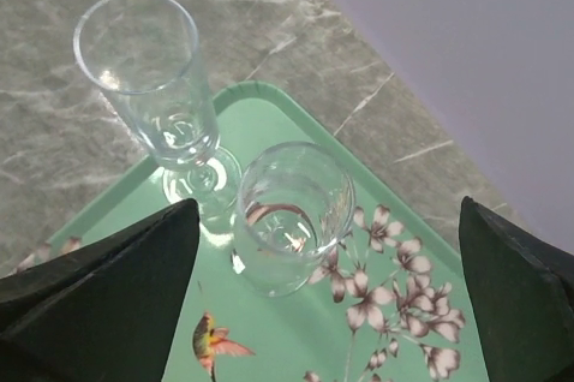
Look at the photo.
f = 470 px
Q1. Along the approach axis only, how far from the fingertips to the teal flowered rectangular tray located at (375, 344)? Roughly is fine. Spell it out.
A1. Five centimetres.

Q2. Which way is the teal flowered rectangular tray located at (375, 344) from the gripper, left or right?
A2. Right.

